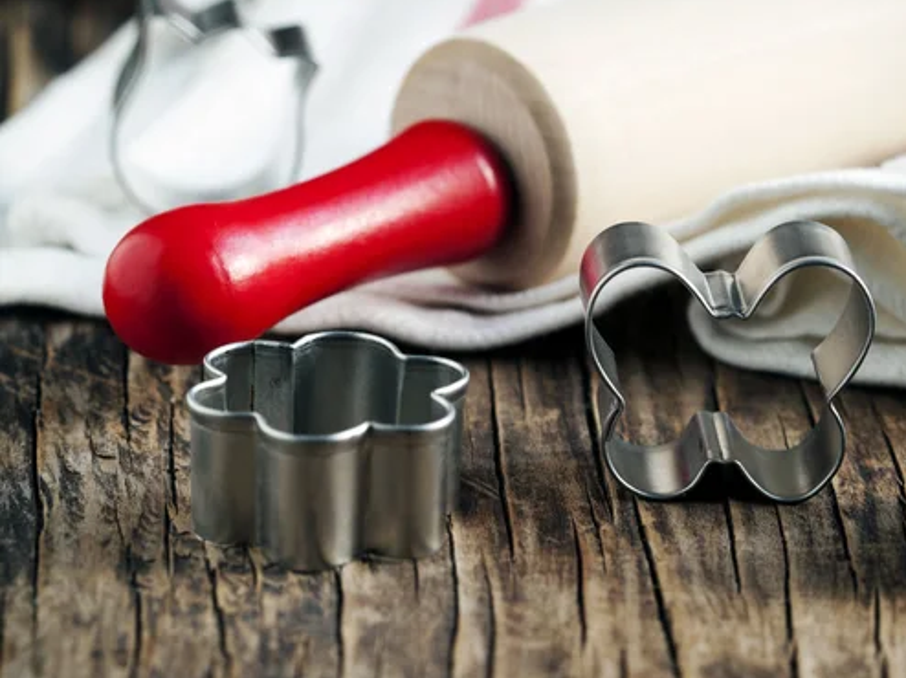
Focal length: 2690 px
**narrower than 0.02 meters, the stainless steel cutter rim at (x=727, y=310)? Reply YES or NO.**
NO

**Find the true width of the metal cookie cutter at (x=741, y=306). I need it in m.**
0.053 meters

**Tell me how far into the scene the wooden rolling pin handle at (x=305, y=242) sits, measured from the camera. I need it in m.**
0.555 meters

